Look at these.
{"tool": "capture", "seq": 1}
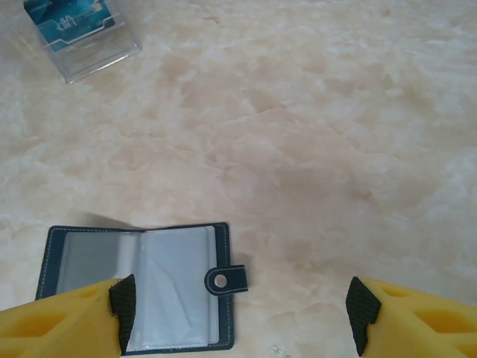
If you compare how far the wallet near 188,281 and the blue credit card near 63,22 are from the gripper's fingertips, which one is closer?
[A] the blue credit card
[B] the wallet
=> [B]
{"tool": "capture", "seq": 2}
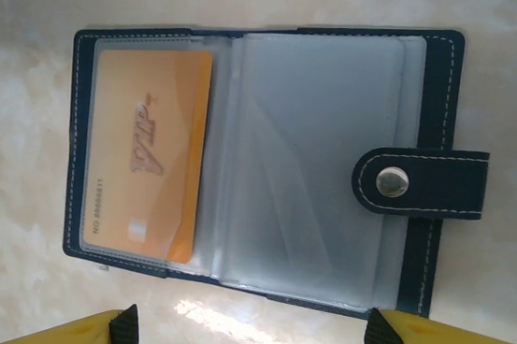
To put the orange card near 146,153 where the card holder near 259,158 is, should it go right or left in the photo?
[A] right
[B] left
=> [A]
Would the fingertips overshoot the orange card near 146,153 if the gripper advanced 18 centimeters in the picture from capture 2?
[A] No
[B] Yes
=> [B]
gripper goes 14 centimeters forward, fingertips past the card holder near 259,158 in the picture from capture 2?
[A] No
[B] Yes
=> [B]
